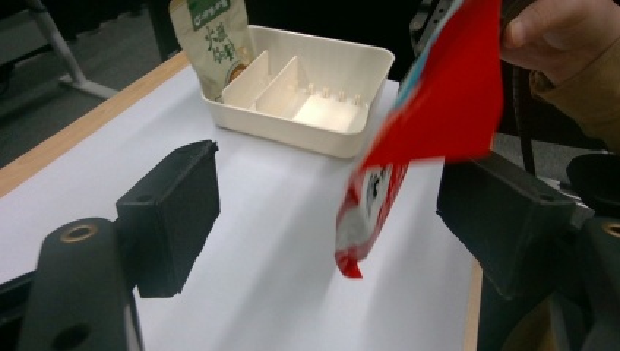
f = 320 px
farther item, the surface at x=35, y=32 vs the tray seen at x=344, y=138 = The surface at x=35, y=32
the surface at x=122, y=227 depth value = 69 millimeters
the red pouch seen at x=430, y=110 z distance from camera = 94 millimeters
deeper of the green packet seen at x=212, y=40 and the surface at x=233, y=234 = The green packet seen at x=212, y=40
